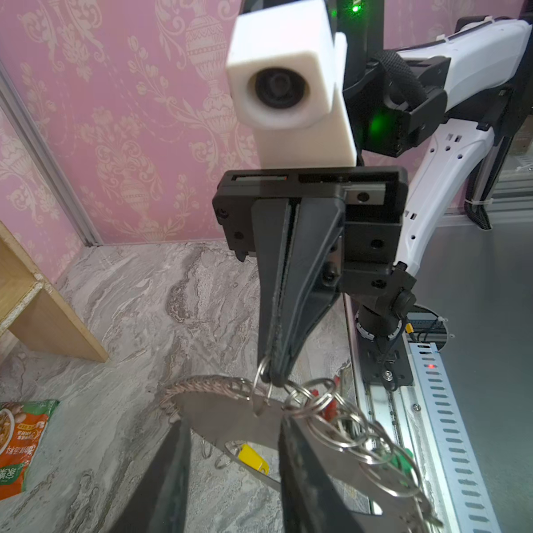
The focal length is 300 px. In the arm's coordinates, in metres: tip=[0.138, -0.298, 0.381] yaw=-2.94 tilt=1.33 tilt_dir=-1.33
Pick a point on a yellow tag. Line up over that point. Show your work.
Yellow tag: at (248, 456)
Spot straight below the gripper: below the picture
Offset right in the picture: about -0.044 m
Offset up in the picture: about 0.114 m
Picture right, in the arm's axes = (cos(yaw), sin(yaw)) = (cos(-2.94), sin(-2.94)) = (-0.980, -0.200)
Picture up, in the arm's axes = (-sin(yaw), cos(yaw)) = (0.200, -0.980)
Move = offset right * picture right + offset up * picture up = -0.044 * (-0.980, -0.200) + 0.114 * (0.200, -0.980) = (0.066, -0.103) m
Goal = tip + move = (0.138, -0.298) + (0.066, -0.103) = (0.204, -0.401) m
Distance to move = sqrt(0.066^2 + (-0.103)^2) = 0.122 m
Lined up before the move (within 0.02 m)? 0.122 >= 0.02, so no
